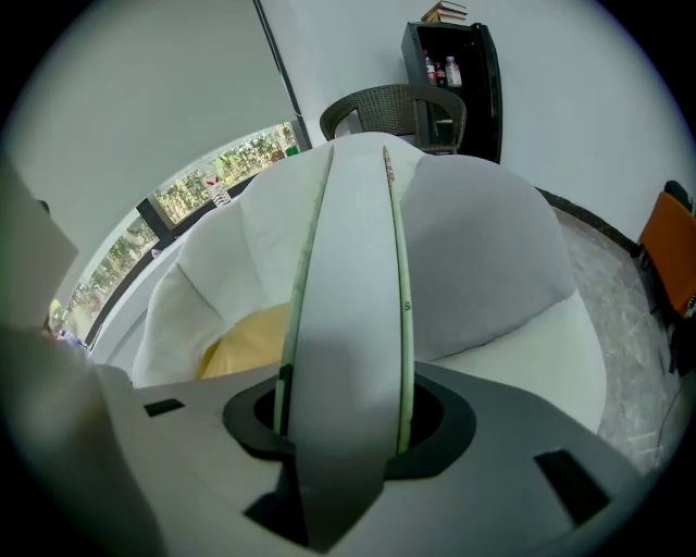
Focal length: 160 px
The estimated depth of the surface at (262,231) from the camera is 14.3 inches.
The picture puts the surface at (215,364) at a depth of 10.3 inches.
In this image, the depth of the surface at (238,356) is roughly 10.8 inches.
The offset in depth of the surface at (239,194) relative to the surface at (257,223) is 14.3 inches.
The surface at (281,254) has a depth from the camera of 13.9 inches.
